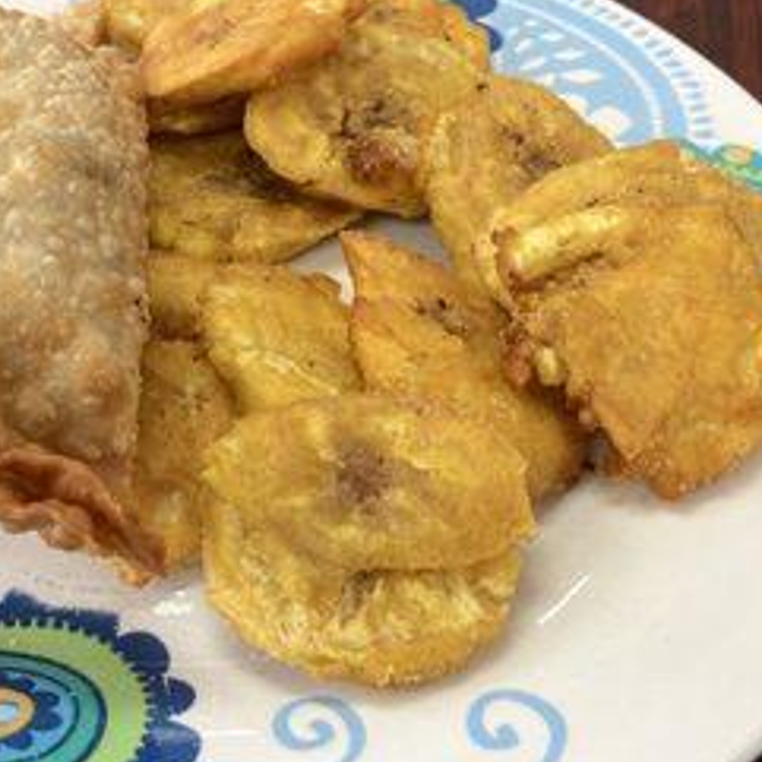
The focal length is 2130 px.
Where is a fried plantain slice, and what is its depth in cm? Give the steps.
Pixel: (649, 317)
Edges: (542, 181), (750, 450)
Size in the image = √((750 - 542)² + (450 - 181)²) = 340 px
True size ≈ 6.0 cm
Depth = focal length · true size / size in the image = 2130 · 6.0 / 340 = 37.6 cm
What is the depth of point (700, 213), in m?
0.383
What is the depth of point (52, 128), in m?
0.409
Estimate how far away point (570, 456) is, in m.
0.378
